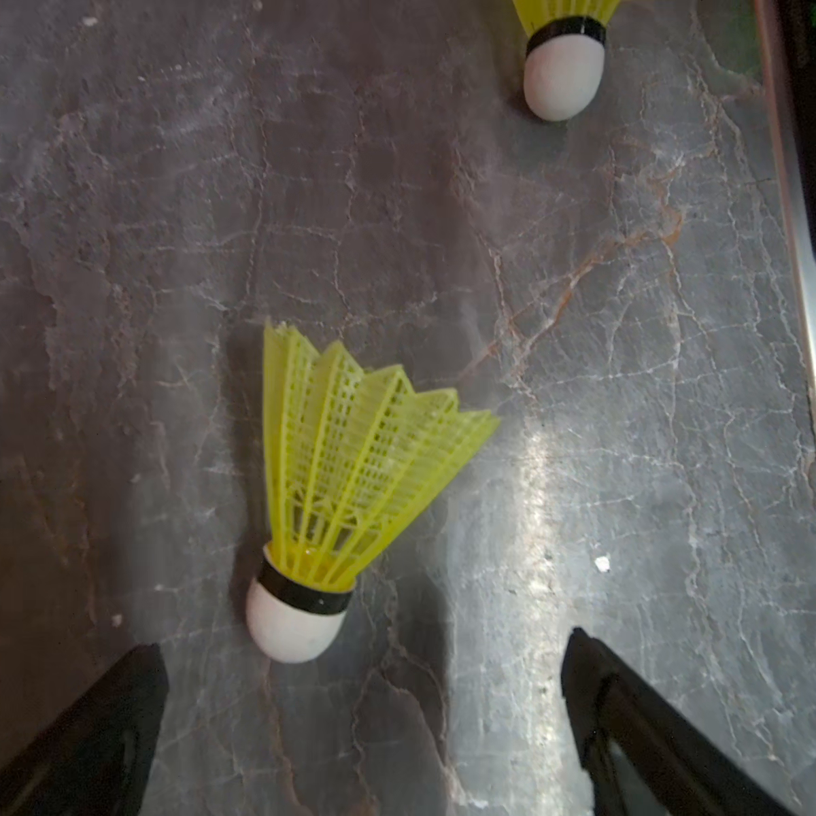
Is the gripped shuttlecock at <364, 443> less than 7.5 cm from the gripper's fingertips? Yep.
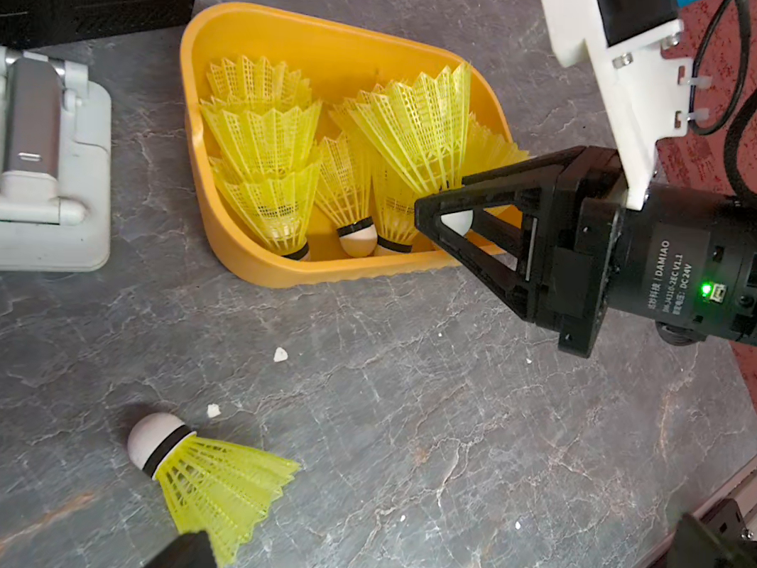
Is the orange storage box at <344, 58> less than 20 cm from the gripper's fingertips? Nope.
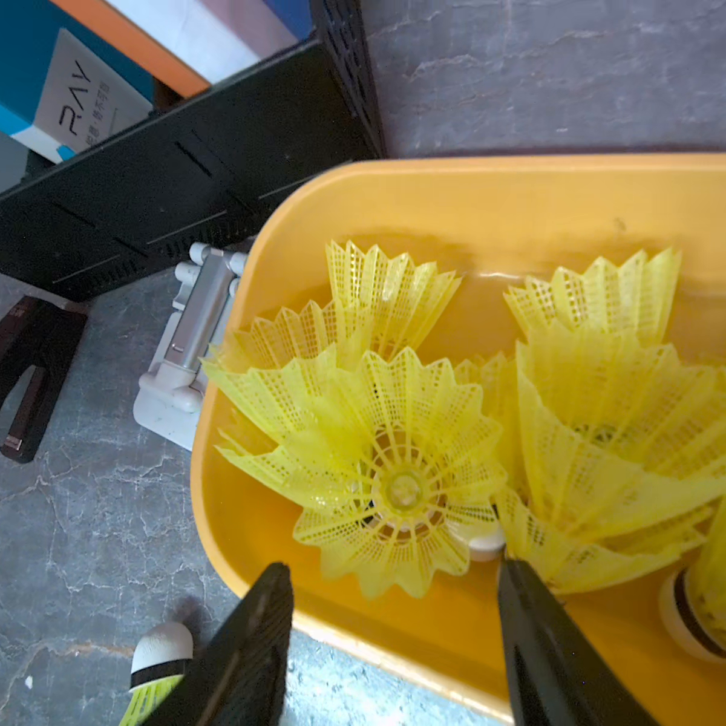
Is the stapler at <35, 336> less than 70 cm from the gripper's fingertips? Yep.
